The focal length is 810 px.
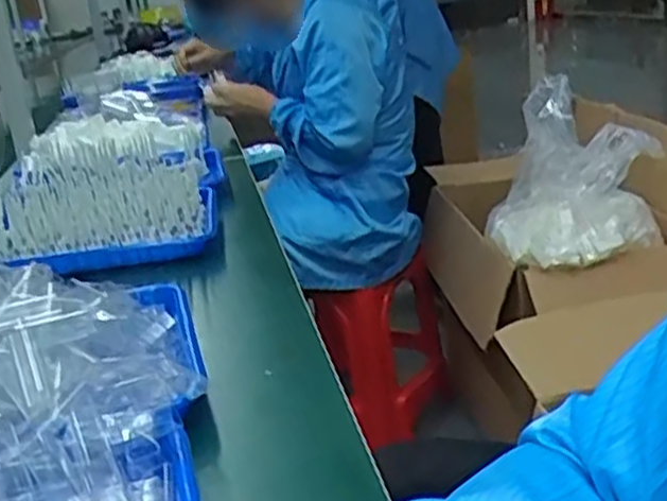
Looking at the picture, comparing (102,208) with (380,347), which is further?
(380,347)

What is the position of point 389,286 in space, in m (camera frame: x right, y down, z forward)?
(0.126, 0.080, 1.819)

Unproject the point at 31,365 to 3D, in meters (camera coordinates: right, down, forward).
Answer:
(-0.197, 0.075, 0.533)

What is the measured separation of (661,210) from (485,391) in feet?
2.476

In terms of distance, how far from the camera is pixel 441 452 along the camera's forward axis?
0.989m

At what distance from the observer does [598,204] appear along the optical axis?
1353mm

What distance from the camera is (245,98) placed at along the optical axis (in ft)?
5.559

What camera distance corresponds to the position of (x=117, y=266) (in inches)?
35.55

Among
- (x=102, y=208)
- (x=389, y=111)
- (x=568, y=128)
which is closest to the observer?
(x=102, y=208)

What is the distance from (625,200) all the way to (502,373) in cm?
37.6

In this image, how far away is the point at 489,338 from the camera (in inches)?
58.23

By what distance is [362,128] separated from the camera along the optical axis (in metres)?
1.531

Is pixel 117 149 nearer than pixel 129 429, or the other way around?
pixel 129 429

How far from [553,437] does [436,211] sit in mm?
1512

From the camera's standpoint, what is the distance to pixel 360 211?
1.650 meters

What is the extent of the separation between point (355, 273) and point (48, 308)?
3.865ft

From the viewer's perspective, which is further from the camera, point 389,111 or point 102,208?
point 389,111

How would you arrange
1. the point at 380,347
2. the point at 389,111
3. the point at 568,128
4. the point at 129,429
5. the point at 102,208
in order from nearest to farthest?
the point at 129,429, the point at 102,208, the point at 568,128, the point at 389,111, the point at 380,347

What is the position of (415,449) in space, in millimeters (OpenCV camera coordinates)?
(98, 238, 973)

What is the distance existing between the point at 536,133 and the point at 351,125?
13.62 inches

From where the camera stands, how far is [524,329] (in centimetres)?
113.2

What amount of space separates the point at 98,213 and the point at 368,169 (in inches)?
27.75

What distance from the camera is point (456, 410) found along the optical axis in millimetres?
1966
